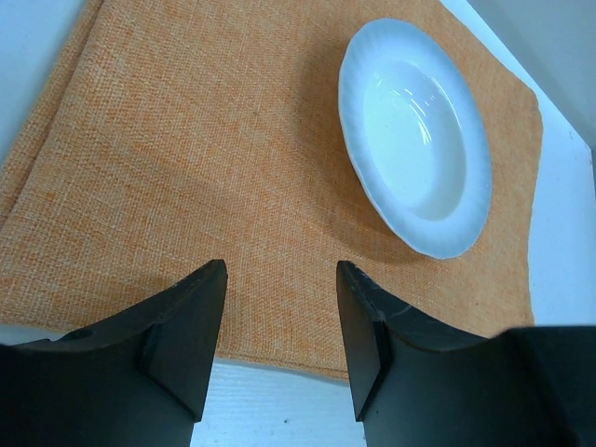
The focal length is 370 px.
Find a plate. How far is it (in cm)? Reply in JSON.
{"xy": [414, 135], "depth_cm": 30.9}
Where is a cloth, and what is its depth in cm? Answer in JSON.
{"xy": [179, 144], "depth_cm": 18.9}
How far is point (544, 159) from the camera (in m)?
0.532
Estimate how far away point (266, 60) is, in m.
0.234
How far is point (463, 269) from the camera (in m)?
0.317
